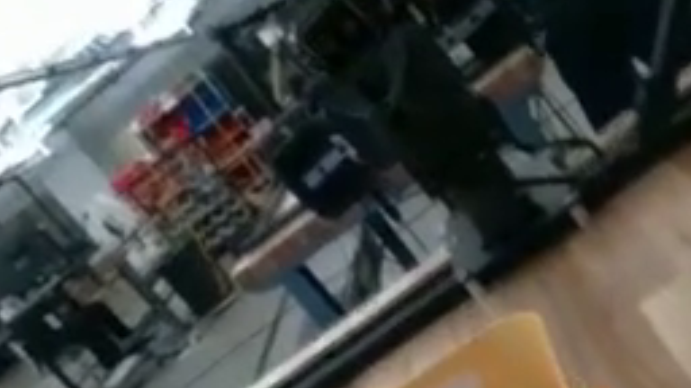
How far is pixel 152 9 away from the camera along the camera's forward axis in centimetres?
471.8

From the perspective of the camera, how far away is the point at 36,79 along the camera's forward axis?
4.609m

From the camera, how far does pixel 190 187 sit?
4.542m

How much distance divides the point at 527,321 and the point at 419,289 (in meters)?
0.376

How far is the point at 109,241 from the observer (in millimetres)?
4443

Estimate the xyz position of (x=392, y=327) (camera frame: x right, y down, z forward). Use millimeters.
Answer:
(43, 121, 781)

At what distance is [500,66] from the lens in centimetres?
54.7

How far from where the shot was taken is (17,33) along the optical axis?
180.66 inches

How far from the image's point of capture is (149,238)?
14.710ft

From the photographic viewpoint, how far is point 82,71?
4.654 metres

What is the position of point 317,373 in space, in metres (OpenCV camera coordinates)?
(-0.026, 0.169, 0.811)

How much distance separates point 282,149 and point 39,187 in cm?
409.4

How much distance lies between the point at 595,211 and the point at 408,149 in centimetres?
21.3

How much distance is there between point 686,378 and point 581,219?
30.0cm

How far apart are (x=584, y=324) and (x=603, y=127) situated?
0.727 feet

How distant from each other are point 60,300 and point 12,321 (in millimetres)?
248

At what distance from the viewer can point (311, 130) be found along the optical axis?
0.587 meters

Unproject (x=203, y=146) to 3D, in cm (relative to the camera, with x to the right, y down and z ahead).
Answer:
(-71.9, -23.1, 455.5)
